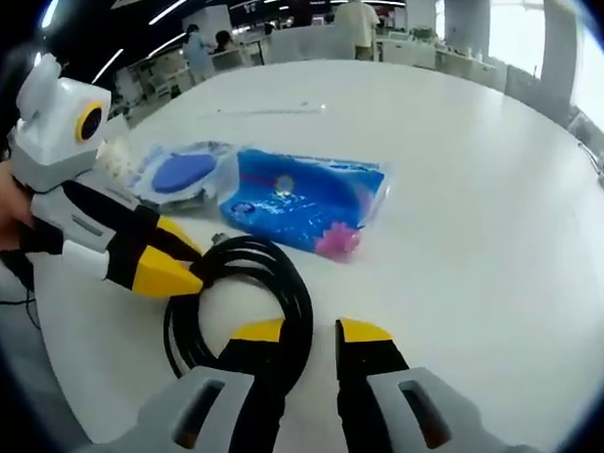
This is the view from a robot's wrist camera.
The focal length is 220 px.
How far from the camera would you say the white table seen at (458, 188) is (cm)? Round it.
18 cm
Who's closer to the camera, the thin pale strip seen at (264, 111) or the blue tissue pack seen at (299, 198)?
The blue tissue pack
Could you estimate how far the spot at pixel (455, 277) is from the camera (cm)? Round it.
13 cm
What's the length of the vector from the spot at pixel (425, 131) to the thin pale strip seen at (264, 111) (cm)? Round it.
28 cm
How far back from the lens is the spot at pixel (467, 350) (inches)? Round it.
4 in
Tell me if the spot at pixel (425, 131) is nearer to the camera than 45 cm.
Yes
